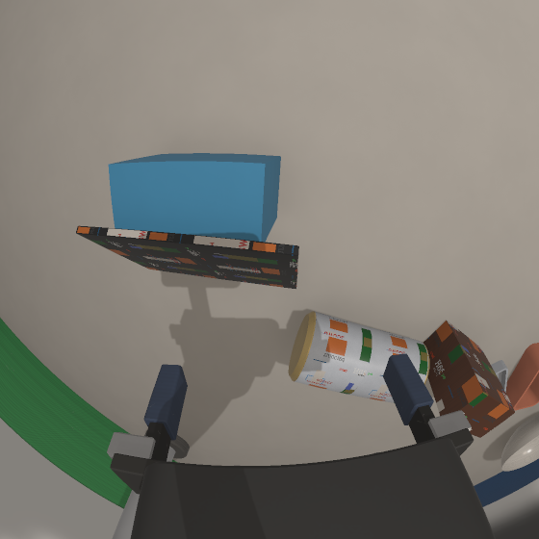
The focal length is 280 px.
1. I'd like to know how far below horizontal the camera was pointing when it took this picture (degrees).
62 deg
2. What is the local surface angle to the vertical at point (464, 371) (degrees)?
0 deg
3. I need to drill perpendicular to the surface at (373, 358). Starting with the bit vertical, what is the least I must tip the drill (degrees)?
49 deg
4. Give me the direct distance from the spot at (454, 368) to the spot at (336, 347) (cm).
11.5 cm
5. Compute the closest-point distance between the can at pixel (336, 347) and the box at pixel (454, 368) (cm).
1.0 cm
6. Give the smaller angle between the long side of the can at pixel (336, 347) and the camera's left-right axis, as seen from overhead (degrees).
14 deg
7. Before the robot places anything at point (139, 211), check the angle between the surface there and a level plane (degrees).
0 deg
